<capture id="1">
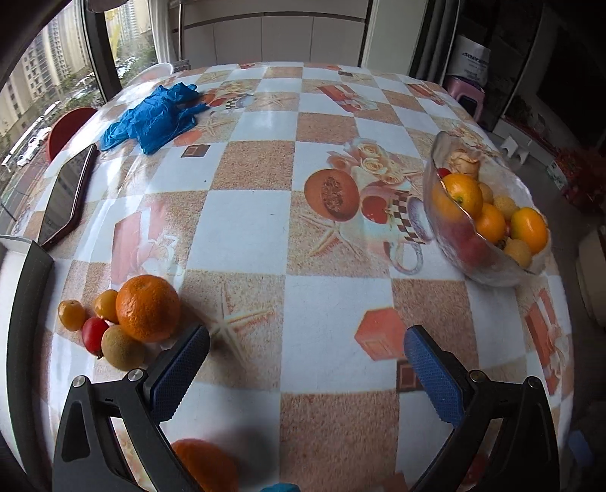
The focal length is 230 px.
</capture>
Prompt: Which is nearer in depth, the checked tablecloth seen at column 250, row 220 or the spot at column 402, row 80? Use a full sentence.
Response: Of the spot at column 402, row 80 and the checked tablecloth seen at column 250, row 220, the one nearer the lens is the checked tablecloth seen at column 250, row 220.

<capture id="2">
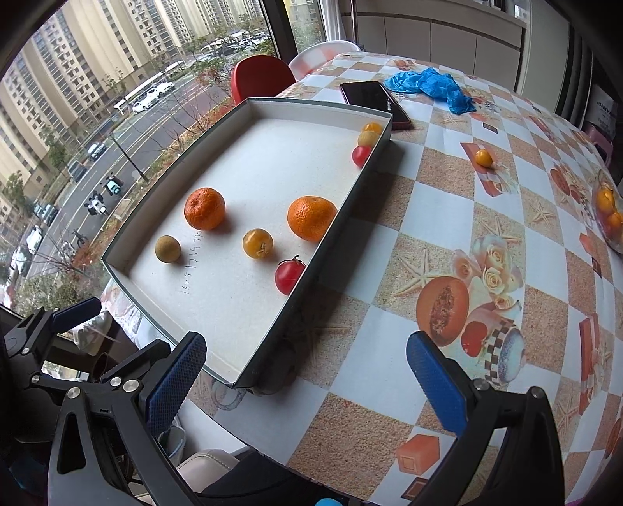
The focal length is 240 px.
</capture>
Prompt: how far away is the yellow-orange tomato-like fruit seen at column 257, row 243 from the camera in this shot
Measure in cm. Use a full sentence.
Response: The yellow-orange tomato-like fruit seen at column 257, row 243 has a depth from the camera of 17.4cm.

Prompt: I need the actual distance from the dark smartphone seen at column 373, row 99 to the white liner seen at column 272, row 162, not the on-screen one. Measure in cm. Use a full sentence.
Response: The actual distance between the dark smartphone seen at column 373, row 99 and the white liner seen at column 272, row 162 is close to 19.2cm.

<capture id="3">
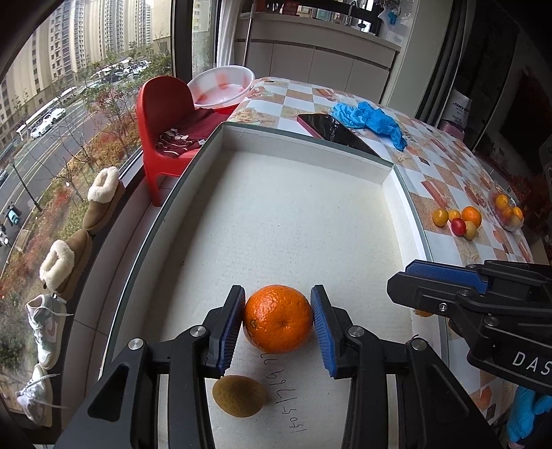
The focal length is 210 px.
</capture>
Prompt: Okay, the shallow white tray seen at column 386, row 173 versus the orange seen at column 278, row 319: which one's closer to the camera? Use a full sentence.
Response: The nearer to the camera, of the shallow white tray seen at column 386, row 173 and the orange seen at column 278, row 319, is the orange.

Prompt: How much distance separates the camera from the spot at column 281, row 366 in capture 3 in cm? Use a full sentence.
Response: The depth of the spot at column 281, row 366 in capture 3 is 11.4cm.

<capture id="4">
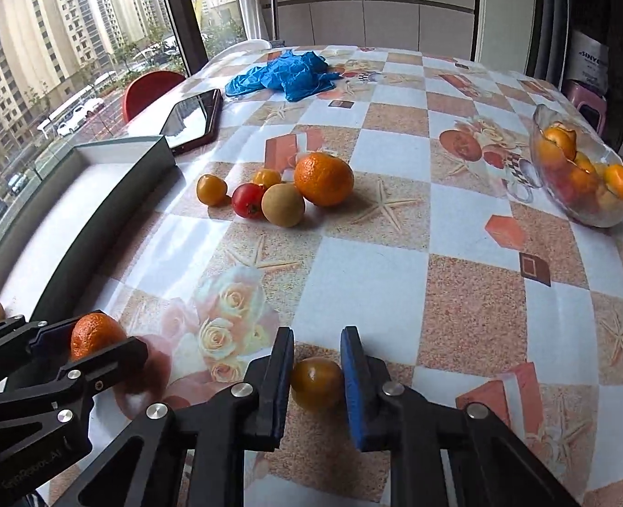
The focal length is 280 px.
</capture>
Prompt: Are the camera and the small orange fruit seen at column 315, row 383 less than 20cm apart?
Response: Yes.

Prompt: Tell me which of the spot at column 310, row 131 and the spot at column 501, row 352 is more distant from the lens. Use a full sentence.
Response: Comparing how far the spot at column 310, row 131 and the spot at column 501, row 352 are from the camera, the farther is the spot at column 310, row 131.

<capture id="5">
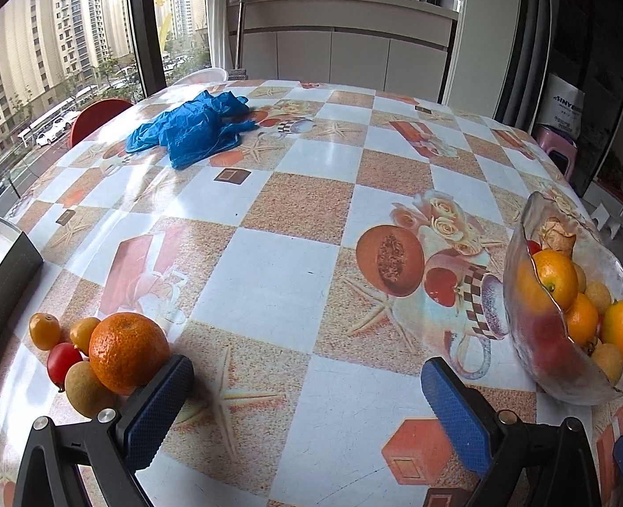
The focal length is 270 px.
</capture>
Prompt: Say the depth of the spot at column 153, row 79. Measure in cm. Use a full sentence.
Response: Looking through the camera, the spot at column 153, row 79 is about 92.0cm away.

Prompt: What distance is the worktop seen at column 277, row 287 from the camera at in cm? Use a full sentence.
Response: The camera's distance to the worktop seen at column 277, row 287 comes out to 13.7cm.

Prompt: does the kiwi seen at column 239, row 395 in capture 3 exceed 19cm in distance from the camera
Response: No.

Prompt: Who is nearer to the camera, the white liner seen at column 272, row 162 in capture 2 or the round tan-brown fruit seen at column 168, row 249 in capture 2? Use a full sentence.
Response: In the comparison between the white liner seen at column 272, row 162 in capture 2 and the round tan-brown fruit seen at column 168, row 249 in capture 2, the closer to the camera is the round tan-brown fruit.

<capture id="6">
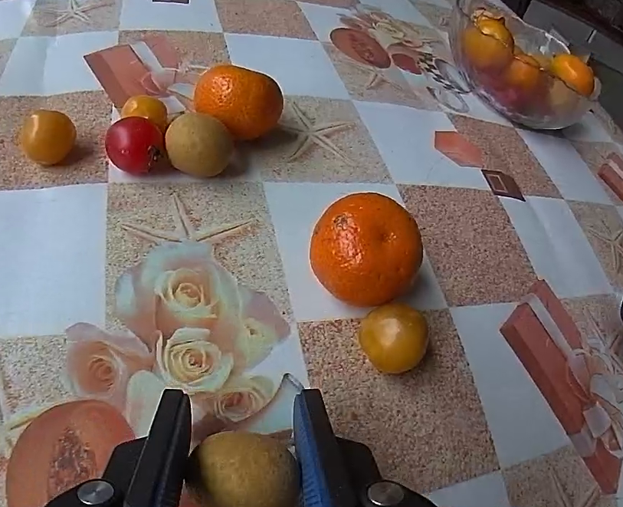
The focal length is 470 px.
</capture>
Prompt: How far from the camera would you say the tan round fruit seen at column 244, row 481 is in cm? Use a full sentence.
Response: As far as I can tell, the tan round fruit seen at column 244, row 481 is 9.6cm from the camera.

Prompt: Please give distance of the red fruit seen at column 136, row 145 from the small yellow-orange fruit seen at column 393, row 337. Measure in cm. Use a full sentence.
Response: Measured point to point, the red fruit seen at column 136, row 145 and the small yellow-orange fruit seen at column 393, row 337 are 11.6cm apart.

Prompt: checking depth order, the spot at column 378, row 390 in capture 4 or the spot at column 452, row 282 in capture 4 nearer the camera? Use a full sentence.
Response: Looking at the spot at column 378, row 390 in capture 4 and the spot at column 452, row 282 in capture 4, the camera sits closer to the spot at column 378, row 390 in capture 4.

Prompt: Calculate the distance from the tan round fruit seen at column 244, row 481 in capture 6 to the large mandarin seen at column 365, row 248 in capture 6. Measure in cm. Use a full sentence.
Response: The Euclidean distance from the tan round fruit seen at column 244, row 481 in capture 6 to the large mandarin seen at column 365, row 248 in capture 6 measures 8.2cm.

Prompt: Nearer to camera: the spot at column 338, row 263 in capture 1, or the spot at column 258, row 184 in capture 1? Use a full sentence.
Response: Between the spot at column 338, row 263 in capture 1 and the spot at column 258, row 184 in capture 1, the one that comes first in depth is the spot at column 338, row 263 in capture 1.

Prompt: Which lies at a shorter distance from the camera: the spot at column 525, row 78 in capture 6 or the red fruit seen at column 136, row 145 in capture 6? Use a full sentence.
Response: Between the spot at column 525, row 78 in capture 6 and the red fruit seen at column 136, row 145 in capture 6, the one more in the foreground is the red fruit seen at column 136, row 145 in capture 6.

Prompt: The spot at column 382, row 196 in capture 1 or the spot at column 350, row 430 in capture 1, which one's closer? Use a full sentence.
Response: Of the two, the spot at column 350, row 430 in capture 1 and the spot at column 382, row 196 in capture 1, the one nearest the camera is the spot at column 350, row 430 in capture 1.

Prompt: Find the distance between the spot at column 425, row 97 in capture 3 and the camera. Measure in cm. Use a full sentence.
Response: From the lens, the spot at column 425, row 97 in capture 3 is about 104.2cm away.

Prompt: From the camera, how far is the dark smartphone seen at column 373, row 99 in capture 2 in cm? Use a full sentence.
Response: From the lens, the dark smartphone seen at column 373, row 99 in capture 2 is about 27.9cm away.

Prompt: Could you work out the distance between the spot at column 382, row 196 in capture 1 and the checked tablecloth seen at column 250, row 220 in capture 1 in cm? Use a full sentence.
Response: The vector from the spot at column 382, row 196 in capture 1 to the checked tablecloth seen at column 250, row 220 in capture 1 has a length of 10.0cm.

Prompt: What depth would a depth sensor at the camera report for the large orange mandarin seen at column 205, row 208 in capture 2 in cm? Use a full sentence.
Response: The large orange mandarin seen at column 205, row 208 in capture 2 has a depth from the camera of 18.7cm.

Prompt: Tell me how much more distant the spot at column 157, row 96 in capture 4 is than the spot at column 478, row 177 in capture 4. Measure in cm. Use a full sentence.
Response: From the viewpoint, the spot at column 157, row 96 in capture 4 is farther than the spot at column 478, row 177 in capture 4 by approximately 59.0cm.

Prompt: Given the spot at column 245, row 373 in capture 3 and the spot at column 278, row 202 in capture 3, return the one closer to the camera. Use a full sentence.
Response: Between the spot at column 245, row 373 in capture 3 and the spot at column 278, row 202 in capture 3, the one closer to the camera is the spot at column 245, row 373 in capture 3.

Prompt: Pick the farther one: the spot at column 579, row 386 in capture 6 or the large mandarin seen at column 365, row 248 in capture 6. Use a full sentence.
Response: Of the spot at column 579, row 386 in capture 6 and the large mandarin seen at column 365, row 248 in capture 6, the camera is farther from the spot at column 579, row 386 in capture 6.

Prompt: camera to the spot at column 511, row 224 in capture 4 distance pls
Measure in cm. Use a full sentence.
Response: Looking through the camera, the spot at column 511, row 224 in capture 4 is about 15.8cm away.

